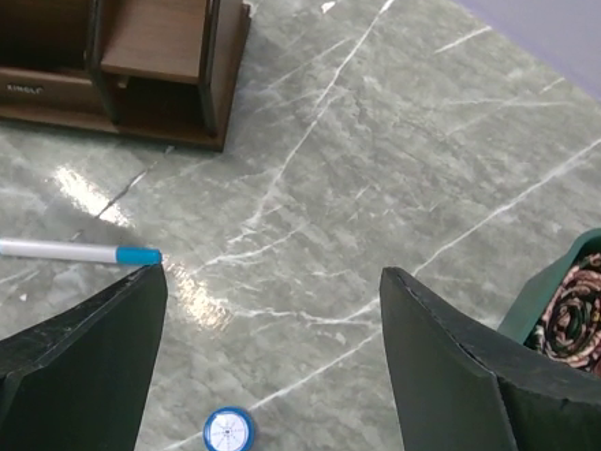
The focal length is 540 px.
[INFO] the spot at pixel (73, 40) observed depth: 0.395 metres
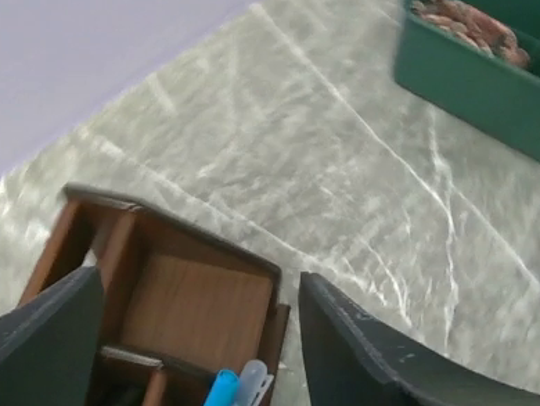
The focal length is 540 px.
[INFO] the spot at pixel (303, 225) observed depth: 0.455 metres
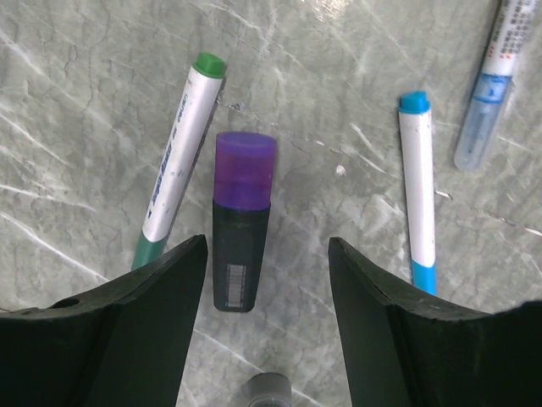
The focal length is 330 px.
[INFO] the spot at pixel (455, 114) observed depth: 0.151 metres
